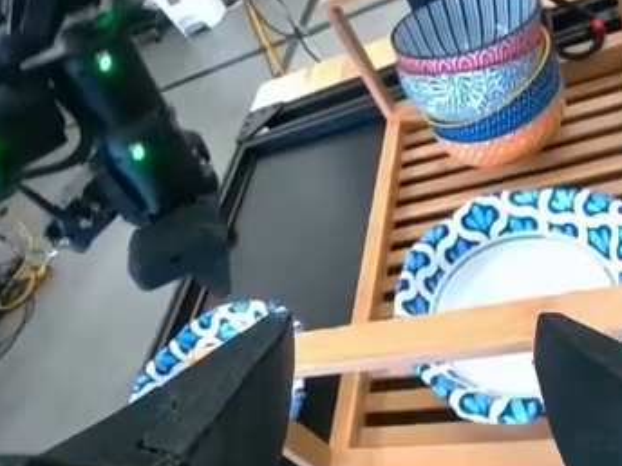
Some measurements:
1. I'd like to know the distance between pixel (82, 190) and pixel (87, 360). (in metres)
1.989 metres
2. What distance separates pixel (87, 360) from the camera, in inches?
86.8 inches
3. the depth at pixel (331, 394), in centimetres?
45.7 centimetres
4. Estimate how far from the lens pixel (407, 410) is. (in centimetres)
40.6 centimetres
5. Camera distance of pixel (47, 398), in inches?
85.7 inches
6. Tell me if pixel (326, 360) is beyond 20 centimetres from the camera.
Yes
